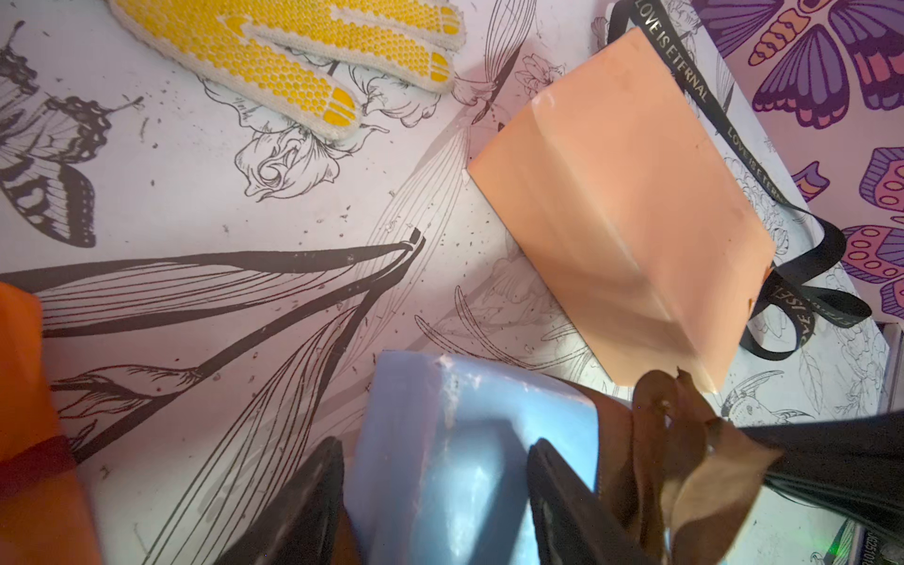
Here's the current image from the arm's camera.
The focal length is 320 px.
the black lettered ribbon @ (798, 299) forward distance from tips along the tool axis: 18.0 centimeters
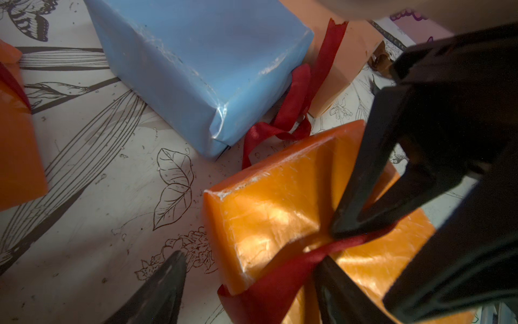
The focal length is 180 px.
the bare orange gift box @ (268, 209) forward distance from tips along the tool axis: 1.2 centimeters
